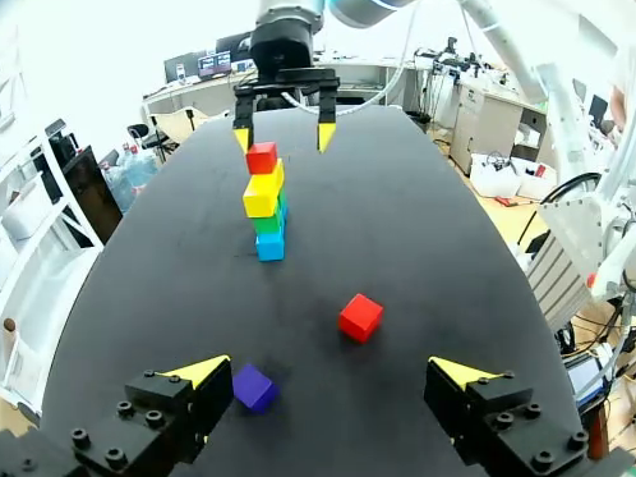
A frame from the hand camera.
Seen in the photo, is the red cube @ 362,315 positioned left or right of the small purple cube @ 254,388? right
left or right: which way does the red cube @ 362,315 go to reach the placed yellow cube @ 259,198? left
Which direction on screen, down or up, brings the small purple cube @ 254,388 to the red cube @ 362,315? up
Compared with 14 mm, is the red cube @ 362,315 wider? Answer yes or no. Yes.
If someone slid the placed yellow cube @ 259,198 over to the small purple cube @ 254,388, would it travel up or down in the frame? down
